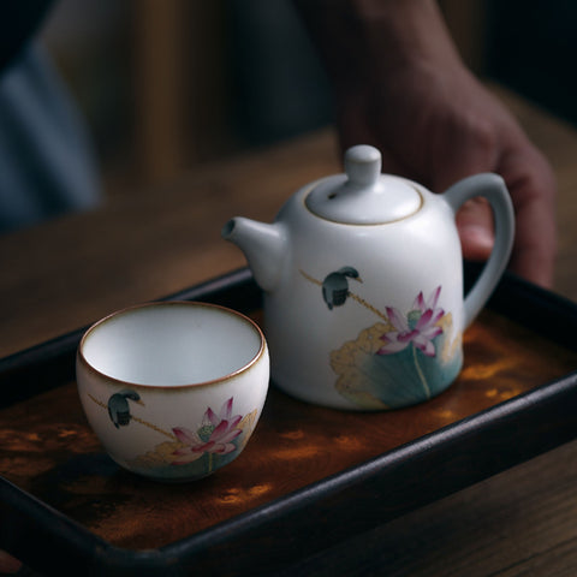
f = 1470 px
Guess how far the teacup gold rim is from the lens. Tell me briefly.
Answer:
Maybe 56.2 cm.
Guess how far the white ceramic teapot is from the lens. Tell me briefly.
Answer:
Maybe 62.7 cm.
Guess how far the teapot lid is from the lens. Tell me briefly.
Answer:
Maybe 64.2 cm.
